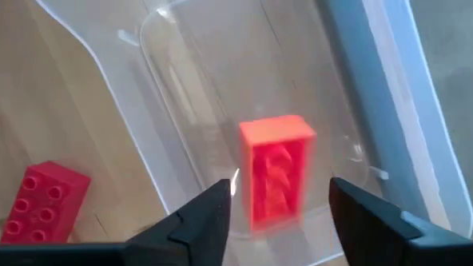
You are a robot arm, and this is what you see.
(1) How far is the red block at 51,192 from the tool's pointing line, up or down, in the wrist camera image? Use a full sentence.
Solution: In the wrist camera image, the vertical offset of the red block at 51,192 from the gripper's pointing line is 1.3 in down.
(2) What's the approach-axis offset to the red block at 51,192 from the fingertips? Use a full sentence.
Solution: Ignoring sideways offset, the red block at 51,192 is ahead of the fingertips along the approach axis by 1.9 in.
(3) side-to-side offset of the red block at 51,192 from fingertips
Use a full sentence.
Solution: The left/right displacement of the red block at 51,192 relative to the tool tip is 5.7 in left.
